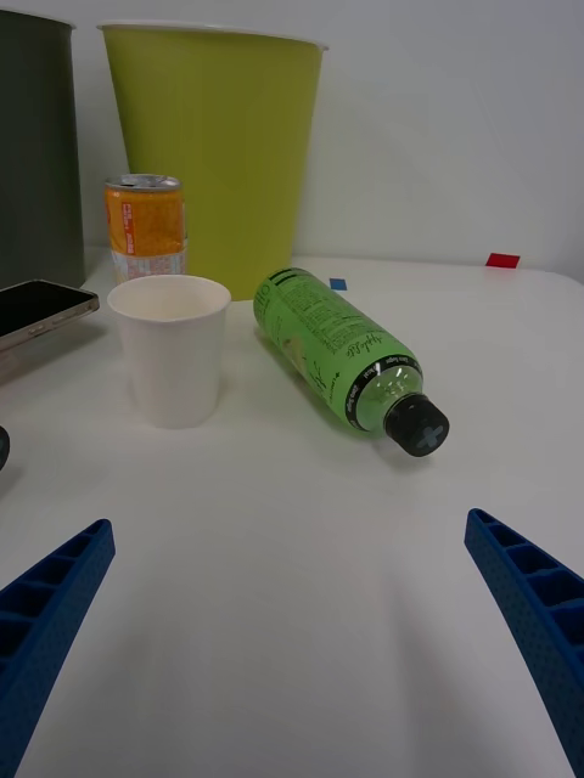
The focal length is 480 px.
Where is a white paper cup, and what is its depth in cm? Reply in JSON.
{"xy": [170, 345], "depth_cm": 26.8}
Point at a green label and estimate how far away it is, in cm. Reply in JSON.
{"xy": [336, 343], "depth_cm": 30.6}
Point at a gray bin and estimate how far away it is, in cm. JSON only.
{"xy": [38, 146], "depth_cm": 39.9}
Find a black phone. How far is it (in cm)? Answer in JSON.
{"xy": [38, 311], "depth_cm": 35.2}
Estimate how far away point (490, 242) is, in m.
0.647
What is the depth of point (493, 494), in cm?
28.1
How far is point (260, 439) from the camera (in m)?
0.309
